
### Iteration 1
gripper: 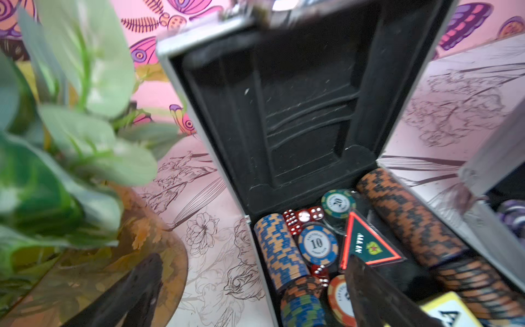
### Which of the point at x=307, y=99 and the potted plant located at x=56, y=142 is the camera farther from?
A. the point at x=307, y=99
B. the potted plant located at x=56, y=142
A.

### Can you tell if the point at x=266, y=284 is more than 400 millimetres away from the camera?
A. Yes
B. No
B.

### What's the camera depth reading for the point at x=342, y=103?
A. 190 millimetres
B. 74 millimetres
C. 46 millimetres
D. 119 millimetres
A.

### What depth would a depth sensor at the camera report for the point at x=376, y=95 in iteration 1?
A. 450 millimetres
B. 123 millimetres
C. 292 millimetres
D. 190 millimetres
D.

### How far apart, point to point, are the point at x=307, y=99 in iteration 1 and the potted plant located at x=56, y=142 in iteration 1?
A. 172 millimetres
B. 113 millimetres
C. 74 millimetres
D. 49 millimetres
A.


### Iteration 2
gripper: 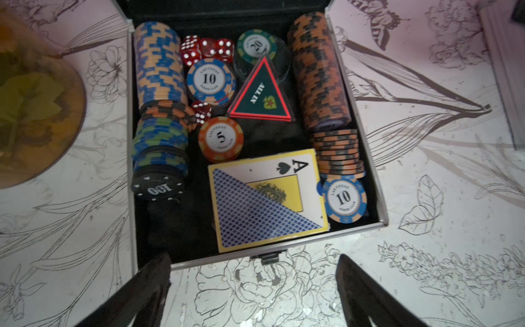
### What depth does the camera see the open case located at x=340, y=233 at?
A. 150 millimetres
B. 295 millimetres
A.


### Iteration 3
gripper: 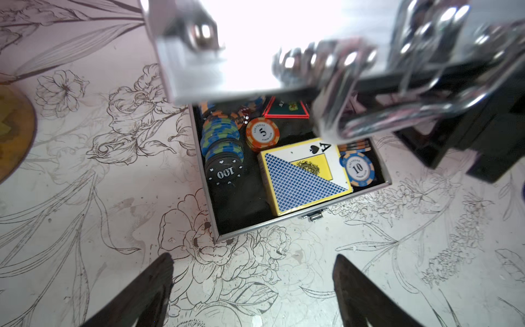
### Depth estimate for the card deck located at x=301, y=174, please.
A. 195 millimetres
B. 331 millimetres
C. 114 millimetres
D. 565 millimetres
A.

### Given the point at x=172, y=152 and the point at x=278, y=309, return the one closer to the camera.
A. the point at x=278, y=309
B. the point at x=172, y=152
A.

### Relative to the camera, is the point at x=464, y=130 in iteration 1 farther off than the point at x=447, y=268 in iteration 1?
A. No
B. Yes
B.

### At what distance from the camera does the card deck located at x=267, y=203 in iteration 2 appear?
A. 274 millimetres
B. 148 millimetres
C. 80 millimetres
B.


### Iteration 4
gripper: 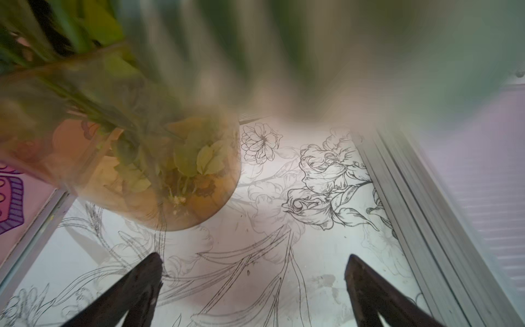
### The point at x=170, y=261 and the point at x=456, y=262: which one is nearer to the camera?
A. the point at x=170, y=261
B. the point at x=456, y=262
B.

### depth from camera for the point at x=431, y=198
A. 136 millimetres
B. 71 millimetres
A.

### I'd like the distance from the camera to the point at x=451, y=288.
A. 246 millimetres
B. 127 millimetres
B.

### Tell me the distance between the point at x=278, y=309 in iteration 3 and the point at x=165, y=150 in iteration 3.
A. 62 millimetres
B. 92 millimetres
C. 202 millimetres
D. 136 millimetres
C.

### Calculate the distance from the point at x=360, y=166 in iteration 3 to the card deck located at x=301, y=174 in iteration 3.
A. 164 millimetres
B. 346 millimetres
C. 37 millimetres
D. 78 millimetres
D.

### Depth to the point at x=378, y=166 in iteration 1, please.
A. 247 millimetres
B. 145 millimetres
A.

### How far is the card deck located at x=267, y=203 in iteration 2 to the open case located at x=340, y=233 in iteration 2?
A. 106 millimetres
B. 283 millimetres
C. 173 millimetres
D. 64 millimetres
D.

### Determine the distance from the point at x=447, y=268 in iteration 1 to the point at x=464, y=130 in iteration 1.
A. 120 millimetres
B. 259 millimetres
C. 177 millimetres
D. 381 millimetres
B.

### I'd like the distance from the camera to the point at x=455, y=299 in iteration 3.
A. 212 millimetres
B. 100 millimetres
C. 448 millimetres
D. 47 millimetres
A.

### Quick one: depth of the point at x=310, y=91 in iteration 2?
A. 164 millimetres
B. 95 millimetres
A.

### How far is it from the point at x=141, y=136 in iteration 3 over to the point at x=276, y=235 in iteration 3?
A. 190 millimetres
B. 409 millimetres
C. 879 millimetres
A.

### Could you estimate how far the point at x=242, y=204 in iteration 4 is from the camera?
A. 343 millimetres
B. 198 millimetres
B.

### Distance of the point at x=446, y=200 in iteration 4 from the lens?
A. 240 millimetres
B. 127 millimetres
B.

